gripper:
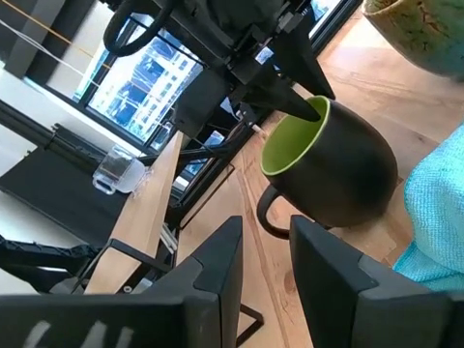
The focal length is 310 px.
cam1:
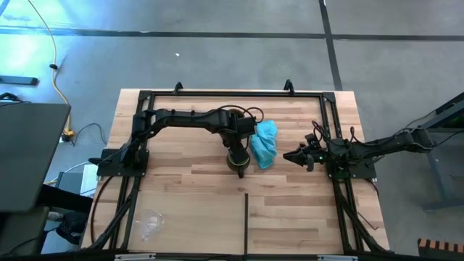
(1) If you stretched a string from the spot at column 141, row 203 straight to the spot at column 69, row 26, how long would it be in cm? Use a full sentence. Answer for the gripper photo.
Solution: Measured in 3D, the distance from the spot at column 141, row 203 to the spot at column 69, row 26 is 340 cm.
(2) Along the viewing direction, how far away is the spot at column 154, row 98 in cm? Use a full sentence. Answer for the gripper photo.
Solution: The distance between the camera and the spot at column 154, row 98 comes out to 350 cm.
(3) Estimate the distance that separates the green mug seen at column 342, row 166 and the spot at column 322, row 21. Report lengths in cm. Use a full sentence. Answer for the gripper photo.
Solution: The 3D distance between the green mug seen at column 342, row 166 and the spot at column 322, row 21 comes to 57 cm.
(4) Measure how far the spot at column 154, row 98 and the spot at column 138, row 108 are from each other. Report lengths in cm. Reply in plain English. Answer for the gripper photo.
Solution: Straight-line distance, the spot at column 154, row 98 to the spot at column 138, row 108: 21 cm.
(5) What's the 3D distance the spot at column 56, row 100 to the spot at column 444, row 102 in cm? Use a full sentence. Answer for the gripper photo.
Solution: The 3D distance between the spot at column 56, row 100 and the spot at column 444, row 102 comes to 379 cm.
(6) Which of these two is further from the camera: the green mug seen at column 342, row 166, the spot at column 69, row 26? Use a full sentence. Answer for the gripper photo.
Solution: Of the green mug seen at column 342, row 166 and the spot at column 69, row 26, the one with the larger depth is the spot at column 69, row 26.
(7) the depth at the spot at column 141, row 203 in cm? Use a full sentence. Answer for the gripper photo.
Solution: The distance from the camera to the spot at column 141, row 203 is 48 cm.
